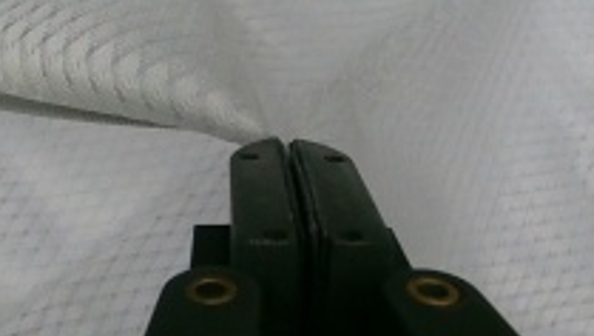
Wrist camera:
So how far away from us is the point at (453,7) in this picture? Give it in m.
0.268 metres
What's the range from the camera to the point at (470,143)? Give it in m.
0.257 metres
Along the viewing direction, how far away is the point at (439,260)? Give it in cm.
24.3 centimetres
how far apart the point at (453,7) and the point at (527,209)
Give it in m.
0.089 metres
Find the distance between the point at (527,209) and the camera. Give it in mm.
256 millimetres
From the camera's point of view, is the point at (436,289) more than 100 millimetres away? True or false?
false
